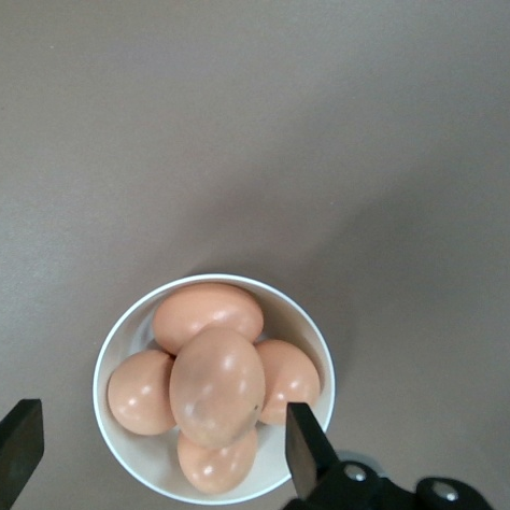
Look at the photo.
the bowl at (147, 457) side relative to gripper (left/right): left
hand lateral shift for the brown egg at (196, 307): right 12 mm
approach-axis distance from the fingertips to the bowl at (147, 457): 44 mm
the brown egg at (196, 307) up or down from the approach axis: up
